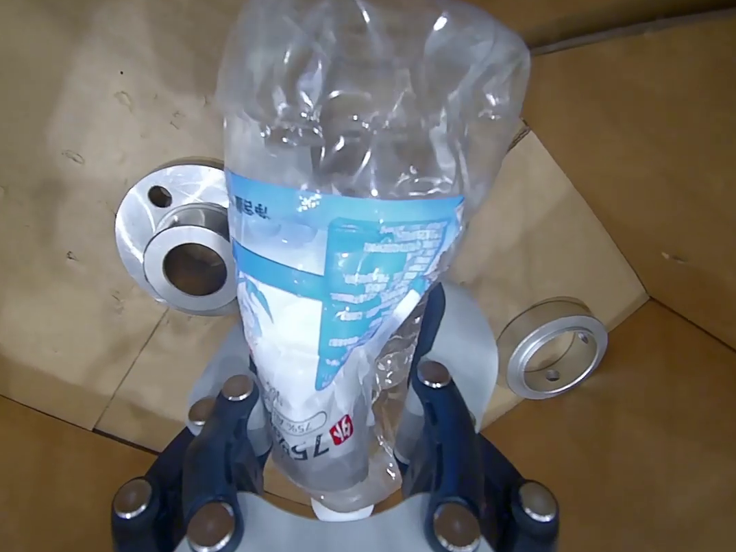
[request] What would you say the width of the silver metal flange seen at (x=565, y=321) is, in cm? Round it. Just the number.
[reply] 5
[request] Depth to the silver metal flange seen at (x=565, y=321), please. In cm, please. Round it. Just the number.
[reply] 15
